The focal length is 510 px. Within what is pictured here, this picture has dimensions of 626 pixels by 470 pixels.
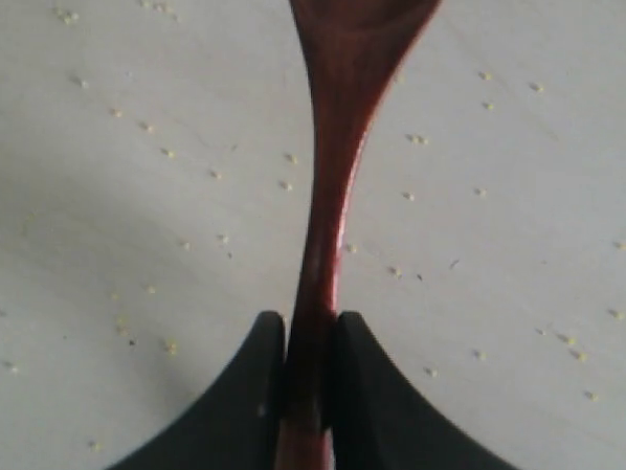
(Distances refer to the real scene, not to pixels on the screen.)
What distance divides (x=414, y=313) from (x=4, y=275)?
4.56 inches

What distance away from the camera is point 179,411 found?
146 millimetres

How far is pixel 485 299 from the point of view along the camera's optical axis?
149 mm

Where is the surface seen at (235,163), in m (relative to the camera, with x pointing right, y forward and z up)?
(-0.023, 0.149, 0.021)

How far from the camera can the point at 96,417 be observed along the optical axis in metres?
0.145

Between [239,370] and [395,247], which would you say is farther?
[395,247]

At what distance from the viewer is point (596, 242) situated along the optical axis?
151 millimetres

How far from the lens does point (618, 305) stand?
0.150 m

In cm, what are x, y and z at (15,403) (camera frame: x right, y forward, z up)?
(-8.2, 14.5, -4.6)

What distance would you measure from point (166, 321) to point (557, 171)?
0.121m

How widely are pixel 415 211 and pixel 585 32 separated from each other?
7.5cm

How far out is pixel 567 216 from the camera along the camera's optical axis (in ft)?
0.495

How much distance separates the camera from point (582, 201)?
15.1cm

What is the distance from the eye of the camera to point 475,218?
5.91 inches

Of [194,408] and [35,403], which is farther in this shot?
[35,403]

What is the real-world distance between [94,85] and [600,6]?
15.2 centimetres

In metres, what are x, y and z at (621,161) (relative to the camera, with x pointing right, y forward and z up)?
(0.090, 0.152, 0.022)

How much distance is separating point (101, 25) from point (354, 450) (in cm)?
13.5

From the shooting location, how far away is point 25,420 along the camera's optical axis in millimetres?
145

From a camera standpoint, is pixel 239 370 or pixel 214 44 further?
pixel 214 44

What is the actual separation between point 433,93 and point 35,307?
0.129 metres
